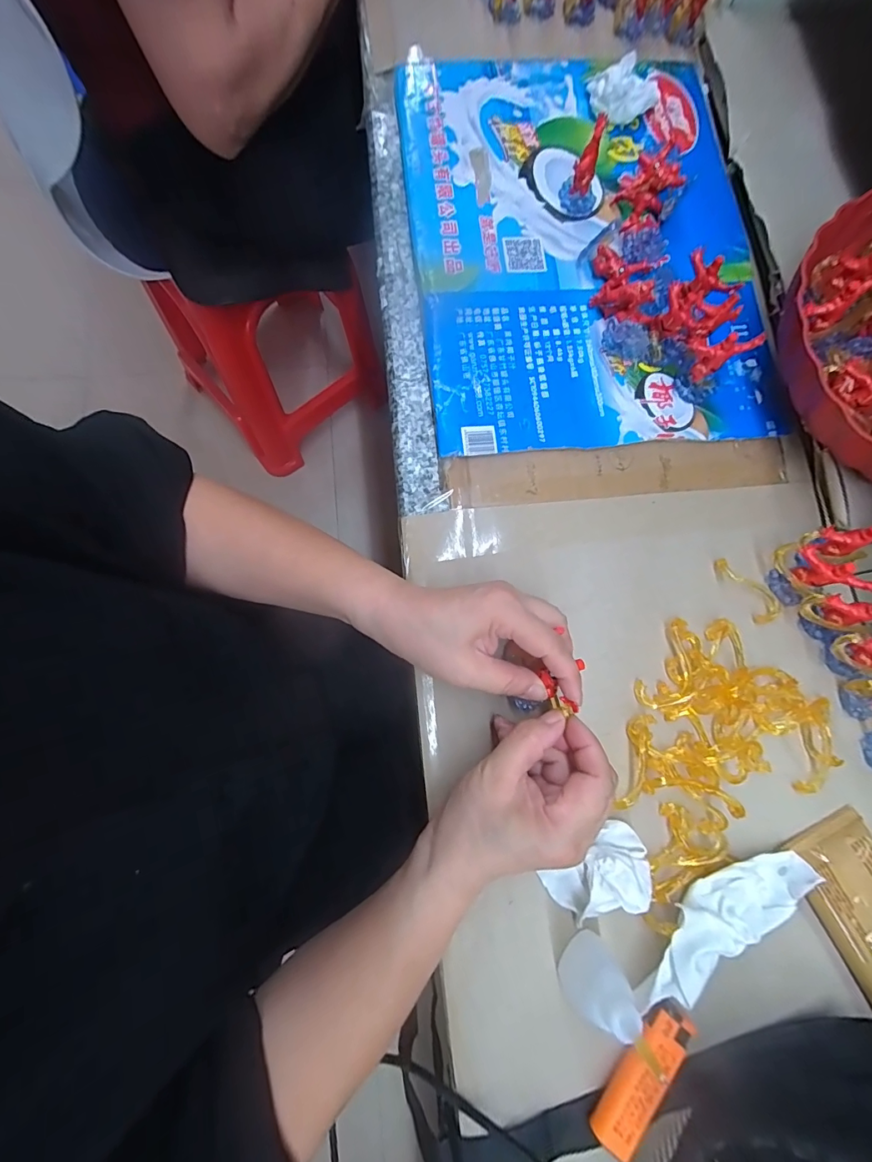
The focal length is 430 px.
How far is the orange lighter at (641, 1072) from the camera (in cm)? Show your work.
Edges: (680, 1007), (605, 1149)
True size ~ 9.4 cm
Apparent size = sqrt((680 - 605)**2 + (1149 - 1007)**2) = 161 px
Distance from the camera = focal length * true size / apparent size = 430 * 9.4 / 161 = 25.1 cm
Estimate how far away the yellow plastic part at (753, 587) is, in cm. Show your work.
Edges: (720, 558), (774, 620)
True size ~ 6.2 cm
Apparent size = sqrt((774 - 720)**2 + (620 - 558)**2) = 82 px
Distance from the camera = focal length * true size / apparent size = 430 * 6.2 / 82 = 32.5 cm
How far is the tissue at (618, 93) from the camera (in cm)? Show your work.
Edges: (597, 113), (652, 76)
True size ~ 6.1 cm
Apparent size = sqrt((652 - 597)**2 + (113 - 76)**2) = 66 px
Distance from the camera = focal length * true size / apparent size = 430 * 6.1 / 66 = 39.7 cm
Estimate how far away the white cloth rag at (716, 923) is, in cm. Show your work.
Edges: (635, 1001), (795, 853)
True size ~ 13.5 cm
Apparent size = sqrt((795 - 635)**2 + (1001 - 853)**2) = 218 px
Distance from the camera = focal length * true size / apparent size = 430 * 13.5 / 218 = 26.6 cm
